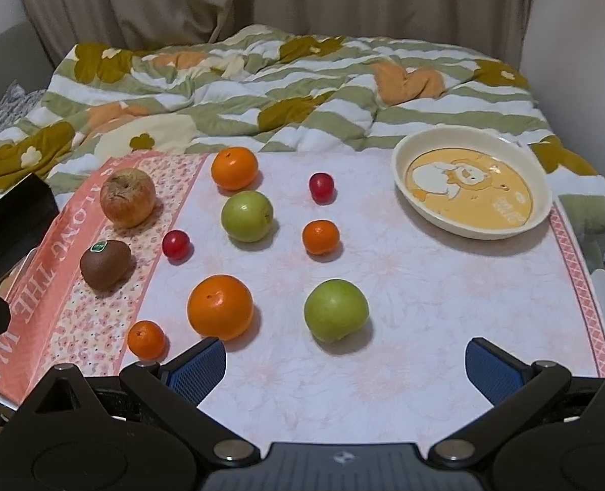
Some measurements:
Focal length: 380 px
**Question:** Using depth, how far is point x=456, y=306 from point x=471, y=219?
**Answer:** 0.115 m.

**Question:** Point x=419, y=182 closer than point x=456, y=306? Yes or no?
**Answer:** No.

**Question:** Which one is more distant from the lens: point x=462, y=389 or point x=77, y=393?
**Answer:** Point x=462, y=389.

**Question:** Could you estimate how far point x=319, y=43 is from the camera?
**Answer:** 1.238 m.

